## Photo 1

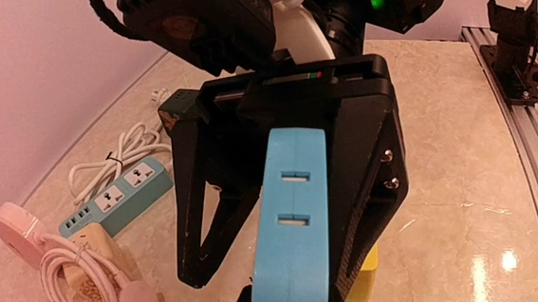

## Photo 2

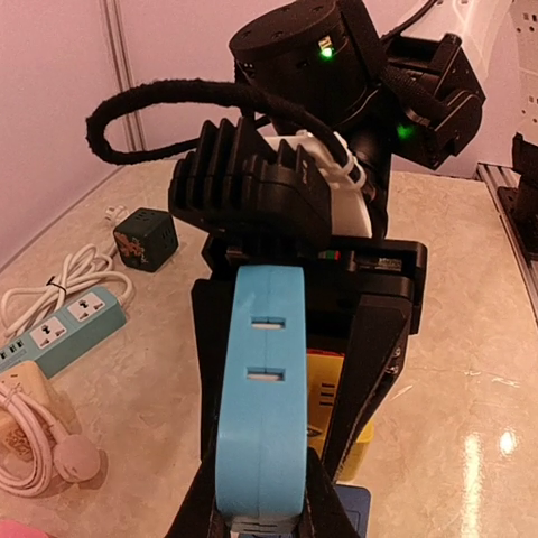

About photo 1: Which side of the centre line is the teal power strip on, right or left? Left
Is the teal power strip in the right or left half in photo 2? Left
